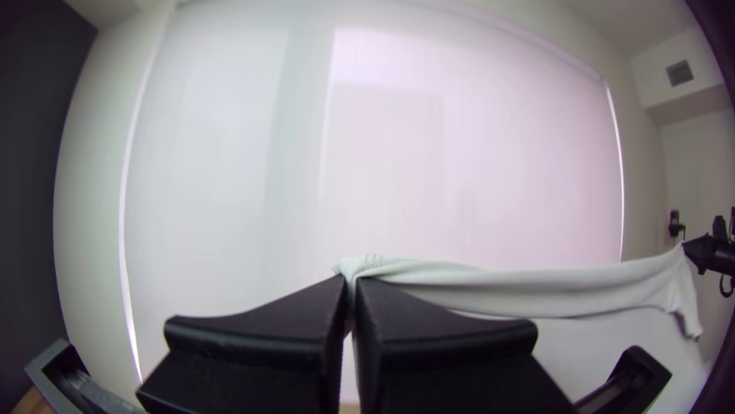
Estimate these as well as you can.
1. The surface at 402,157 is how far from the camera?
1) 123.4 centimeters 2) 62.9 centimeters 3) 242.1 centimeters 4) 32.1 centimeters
2)
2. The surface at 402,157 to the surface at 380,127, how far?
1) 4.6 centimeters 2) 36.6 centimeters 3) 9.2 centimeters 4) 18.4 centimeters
3)
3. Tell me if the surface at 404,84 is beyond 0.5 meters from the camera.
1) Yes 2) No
1)
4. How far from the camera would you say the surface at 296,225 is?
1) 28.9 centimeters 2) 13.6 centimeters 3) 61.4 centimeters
3)
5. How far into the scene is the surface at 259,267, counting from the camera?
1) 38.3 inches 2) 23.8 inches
2)
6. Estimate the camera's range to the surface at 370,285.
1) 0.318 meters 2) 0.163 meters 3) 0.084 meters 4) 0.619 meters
3)
